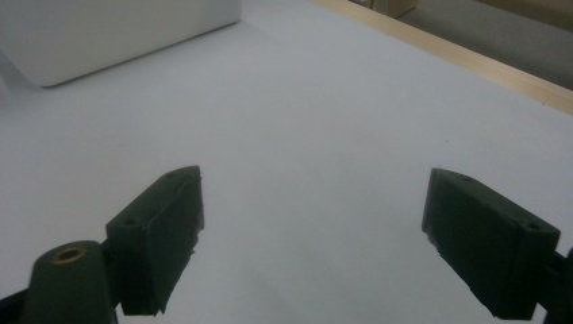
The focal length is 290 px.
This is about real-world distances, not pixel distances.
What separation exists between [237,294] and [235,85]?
0.678ft

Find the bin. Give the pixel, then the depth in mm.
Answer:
[102,34], 294 mm

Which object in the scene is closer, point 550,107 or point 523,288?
point 523,288

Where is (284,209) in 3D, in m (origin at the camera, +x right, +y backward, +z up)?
(-0.001, -0.215, -0.034)

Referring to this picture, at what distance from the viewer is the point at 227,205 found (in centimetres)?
21.7

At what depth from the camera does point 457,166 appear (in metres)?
0.237

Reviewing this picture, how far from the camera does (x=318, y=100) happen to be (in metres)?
0.291

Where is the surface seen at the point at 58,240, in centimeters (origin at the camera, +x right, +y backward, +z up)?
(-15.3, -19.7, -5.3)

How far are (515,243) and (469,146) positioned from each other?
0.215 m

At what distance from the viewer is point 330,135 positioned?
0.859 feet

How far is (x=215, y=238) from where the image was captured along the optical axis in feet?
0.659

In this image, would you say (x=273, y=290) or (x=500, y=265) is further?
(x=273, y=290)

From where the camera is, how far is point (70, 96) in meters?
0.290

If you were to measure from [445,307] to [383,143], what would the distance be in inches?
5.19

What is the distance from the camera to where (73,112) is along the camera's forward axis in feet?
0.904

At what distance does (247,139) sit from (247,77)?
90 millimetres

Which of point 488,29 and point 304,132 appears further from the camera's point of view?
point 488,29

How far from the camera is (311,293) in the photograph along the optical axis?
0.585 ft
